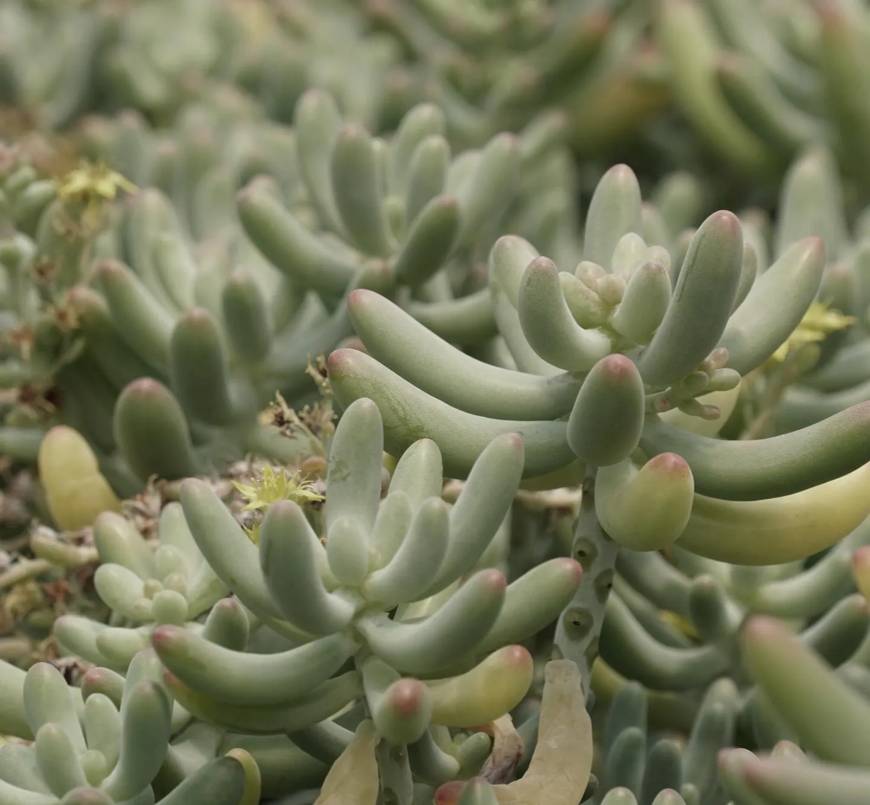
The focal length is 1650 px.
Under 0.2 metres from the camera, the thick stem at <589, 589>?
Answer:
No.
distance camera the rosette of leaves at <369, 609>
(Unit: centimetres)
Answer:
21.8 centimetres.
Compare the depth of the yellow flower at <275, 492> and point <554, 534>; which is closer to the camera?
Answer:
The yellow flower at <275, 492>.
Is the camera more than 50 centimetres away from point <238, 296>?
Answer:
No.
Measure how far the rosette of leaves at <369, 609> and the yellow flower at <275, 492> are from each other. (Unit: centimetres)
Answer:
2.6 centimetres.
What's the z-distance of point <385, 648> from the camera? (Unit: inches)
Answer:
8.4 inches.
